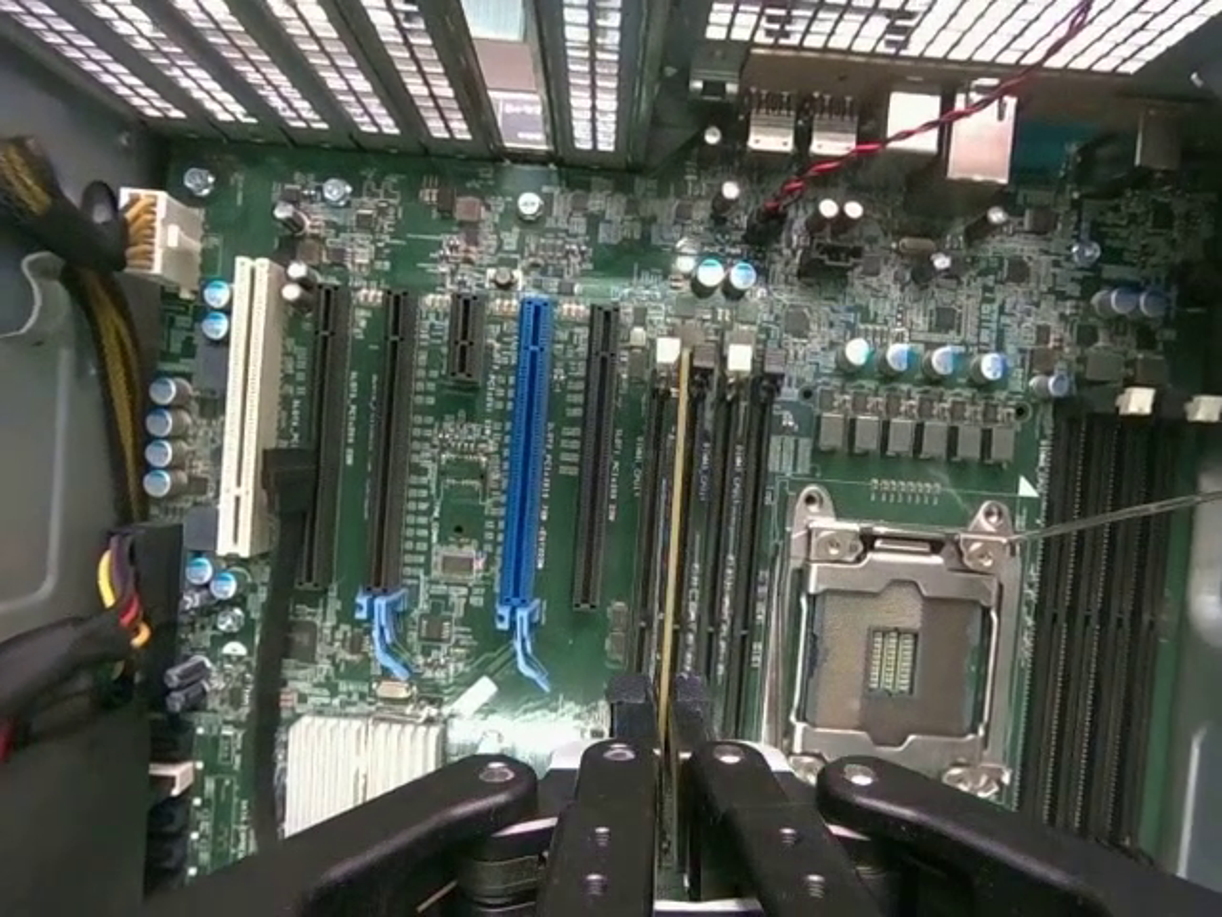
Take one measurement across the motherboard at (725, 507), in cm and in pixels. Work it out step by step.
Real size ≈ 29.8 cm
Endpoints: (155, 509), (1119, 507)
Apparent size = √((1119 - 155)² + (509 - 507)²) = 964 px
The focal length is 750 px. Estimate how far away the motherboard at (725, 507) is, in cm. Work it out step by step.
Distance from the camera = focal length · real size / apparent size = 750 · 29.8 / 964 = 23.2 cm
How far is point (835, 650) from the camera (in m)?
0.231
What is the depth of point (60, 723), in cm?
18.1
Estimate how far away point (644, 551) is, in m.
0.229
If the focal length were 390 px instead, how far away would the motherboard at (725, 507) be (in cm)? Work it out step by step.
Distance from the camera = focal length · real size / apparent size = 390 · 29.8 / 964 = 12.1 cm
